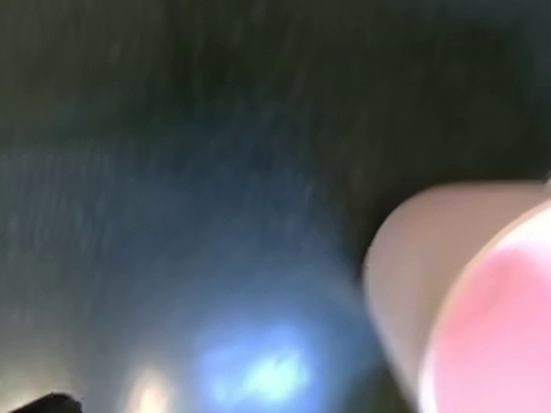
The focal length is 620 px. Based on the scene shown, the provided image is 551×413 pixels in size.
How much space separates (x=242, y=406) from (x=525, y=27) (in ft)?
0.615

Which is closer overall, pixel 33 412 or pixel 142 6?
pixel 33 412

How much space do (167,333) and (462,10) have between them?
0.165 metres

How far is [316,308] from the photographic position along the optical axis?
23.9cm

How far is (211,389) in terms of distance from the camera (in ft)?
0.769

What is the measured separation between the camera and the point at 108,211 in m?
0.221

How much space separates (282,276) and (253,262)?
1.2cm

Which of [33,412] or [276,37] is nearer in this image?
[33,412]

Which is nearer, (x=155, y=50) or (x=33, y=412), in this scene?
(x=33, y=412)

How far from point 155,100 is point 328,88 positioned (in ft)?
0.200

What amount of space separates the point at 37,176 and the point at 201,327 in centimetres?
7.6

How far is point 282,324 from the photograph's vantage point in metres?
0.237

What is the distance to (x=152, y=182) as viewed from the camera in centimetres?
22.2

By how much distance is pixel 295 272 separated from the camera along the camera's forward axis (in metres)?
0.236

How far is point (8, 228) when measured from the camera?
21.5 centimetres

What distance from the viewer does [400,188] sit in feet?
0.786

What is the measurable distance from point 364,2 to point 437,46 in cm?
3.3

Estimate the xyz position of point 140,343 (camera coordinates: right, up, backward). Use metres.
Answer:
(-0.048, -0.050, -0.228)

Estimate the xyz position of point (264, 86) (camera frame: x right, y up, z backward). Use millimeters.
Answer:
(-3, 42, -226)

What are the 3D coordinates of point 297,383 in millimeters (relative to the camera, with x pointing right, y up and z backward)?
(9, -70, -241)

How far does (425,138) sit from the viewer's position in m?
0.239
